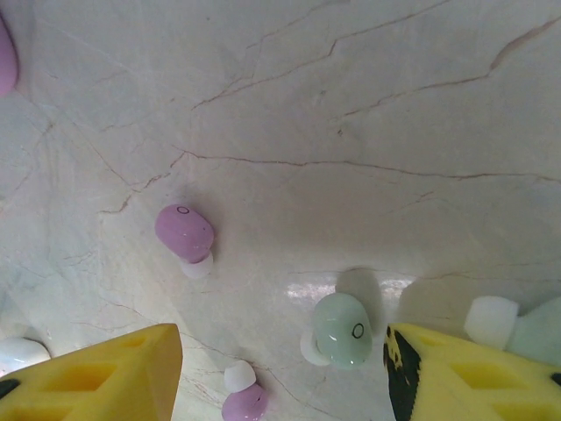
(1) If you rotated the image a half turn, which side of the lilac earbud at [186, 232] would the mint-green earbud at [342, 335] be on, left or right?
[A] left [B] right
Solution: [A]
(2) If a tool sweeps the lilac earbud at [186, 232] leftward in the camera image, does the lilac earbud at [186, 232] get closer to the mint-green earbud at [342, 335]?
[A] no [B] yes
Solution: [A]
